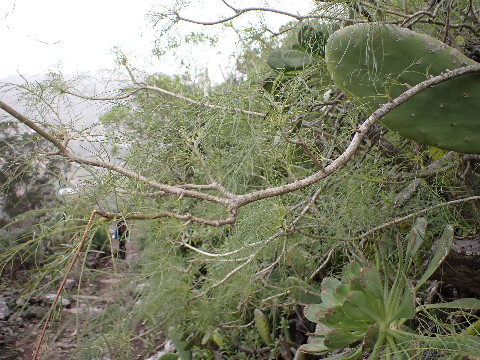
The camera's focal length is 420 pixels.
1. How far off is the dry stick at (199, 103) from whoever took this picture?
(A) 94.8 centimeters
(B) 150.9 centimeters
A
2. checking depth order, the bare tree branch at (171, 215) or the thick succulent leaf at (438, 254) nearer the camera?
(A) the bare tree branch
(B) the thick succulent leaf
A
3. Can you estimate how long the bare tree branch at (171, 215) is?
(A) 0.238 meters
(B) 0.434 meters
A
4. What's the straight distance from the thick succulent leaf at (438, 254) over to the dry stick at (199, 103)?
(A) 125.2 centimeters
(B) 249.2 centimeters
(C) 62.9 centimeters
C
